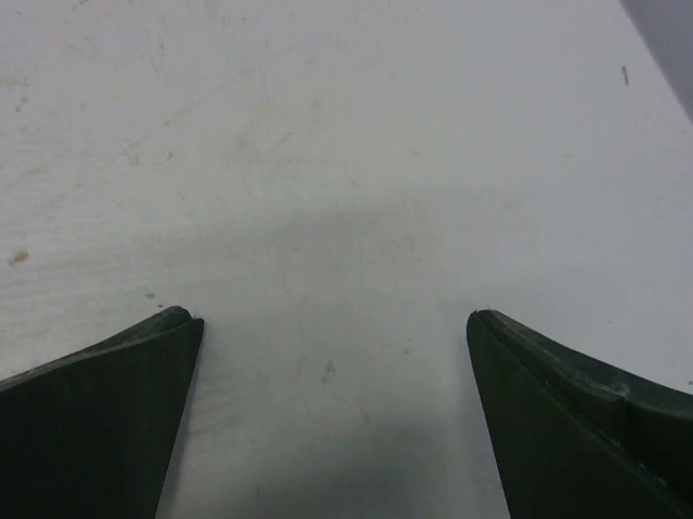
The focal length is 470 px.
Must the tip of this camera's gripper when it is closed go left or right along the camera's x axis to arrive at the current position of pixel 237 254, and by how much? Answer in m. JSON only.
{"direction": "left", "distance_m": 0.034}

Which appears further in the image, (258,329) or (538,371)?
(258,329)

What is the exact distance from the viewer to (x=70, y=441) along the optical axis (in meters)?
0.079

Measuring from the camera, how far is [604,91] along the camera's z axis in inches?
9.71

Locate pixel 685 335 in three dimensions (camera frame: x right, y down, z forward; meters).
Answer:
(0.143, 0.032, 0.198)

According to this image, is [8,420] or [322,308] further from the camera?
[322,308]

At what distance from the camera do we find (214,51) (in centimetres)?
19.9

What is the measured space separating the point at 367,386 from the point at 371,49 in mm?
154

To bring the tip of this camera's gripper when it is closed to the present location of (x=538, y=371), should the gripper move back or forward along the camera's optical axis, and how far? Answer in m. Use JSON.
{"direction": "back", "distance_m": 0.049}

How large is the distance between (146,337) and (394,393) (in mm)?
84

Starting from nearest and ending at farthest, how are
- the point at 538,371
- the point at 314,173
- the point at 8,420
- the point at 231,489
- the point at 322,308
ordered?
1. the point at 8,420
2. the point at 538,371
3. the point at 231,489
4. the point at 322,308
5. the point at 314,173

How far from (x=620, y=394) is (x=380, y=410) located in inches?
3.55

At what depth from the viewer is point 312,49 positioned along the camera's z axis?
211mm

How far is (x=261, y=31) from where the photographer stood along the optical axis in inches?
8.22

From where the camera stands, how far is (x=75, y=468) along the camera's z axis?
0.081 metres

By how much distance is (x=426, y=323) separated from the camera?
0.566 feet

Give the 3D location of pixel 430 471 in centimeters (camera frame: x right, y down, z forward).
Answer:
(2.7, 6.9, 15.3)

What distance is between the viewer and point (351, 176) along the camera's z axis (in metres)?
0.190

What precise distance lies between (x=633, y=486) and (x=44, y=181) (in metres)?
0.184

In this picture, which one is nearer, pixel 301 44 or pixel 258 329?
pixel 258 329

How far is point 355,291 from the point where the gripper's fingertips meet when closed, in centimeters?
2.4

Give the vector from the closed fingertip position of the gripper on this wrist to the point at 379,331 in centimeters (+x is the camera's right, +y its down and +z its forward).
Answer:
(1.6, 0.8, 1.8)

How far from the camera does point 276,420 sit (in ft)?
0.486

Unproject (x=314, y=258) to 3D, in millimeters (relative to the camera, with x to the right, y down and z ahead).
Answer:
(-12, 0, 172)

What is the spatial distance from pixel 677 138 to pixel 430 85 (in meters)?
0.137

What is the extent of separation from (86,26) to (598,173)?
9.23 inches

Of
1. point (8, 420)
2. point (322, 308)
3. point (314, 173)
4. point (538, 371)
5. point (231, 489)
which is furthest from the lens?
point (314, 173)
